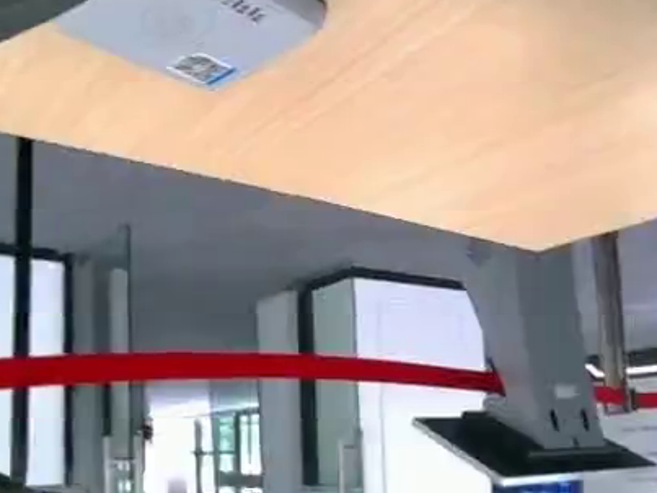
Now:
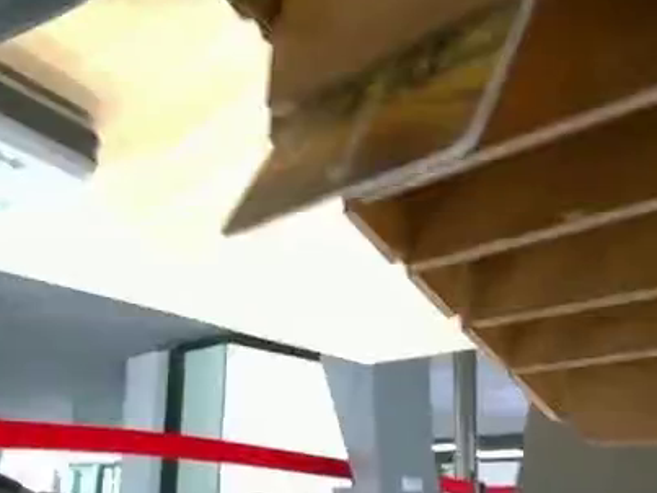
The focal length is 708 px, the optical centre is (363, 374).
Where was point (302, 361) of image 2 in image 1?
[433, 289]
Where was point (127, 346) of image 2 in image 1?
[257, 290]
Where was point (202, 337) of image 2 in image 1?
[329, 273]
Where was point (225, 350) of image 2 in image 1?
[352, 283]
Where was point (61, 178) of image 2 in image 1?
[296, 25]
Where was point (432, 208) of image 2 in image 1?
out of view
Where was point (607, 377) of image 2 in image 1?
out of view
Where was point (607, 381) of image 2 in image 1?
out of view
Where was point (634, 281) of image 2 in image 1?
out of view
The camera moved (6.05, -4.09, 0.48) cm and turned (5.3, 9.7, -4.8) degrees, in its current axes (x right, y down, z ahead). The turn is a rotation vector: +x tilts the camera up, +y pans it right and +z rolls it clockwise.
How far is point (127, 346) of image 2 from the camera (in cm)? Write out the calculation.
Same point in image 1: (257, 290)
Lens distortion: small
Corrected for the turn = (257, 290) rotated by (-5.3, -9.7, 4.8) degrees = (136, 340)
Parallax in x = 136 − 127 = 9 px, too small to triangulate
Depth by eye ≈ 403.5 cm
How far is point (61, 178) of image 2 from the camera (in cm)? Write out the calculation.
Same point in image 1: (296, 25)
Lens distortion: small
Corrected for the turn = (296, 25) rotated by (-5.3, -9.7, 4.8) degrees = (204, 86)
Parallax in x = 204 − 61 = 143 px
Pixels from centre = 204 − 363 = -159 px
Depth = (focal length × move right − pixels from centre × move ahead) / parallax = (708 × 6.05 − (-159) × 0.48) / 143 = (4283.4 − (-76.32)) / 143 = 4359.72 / 143 = 30.5 cm
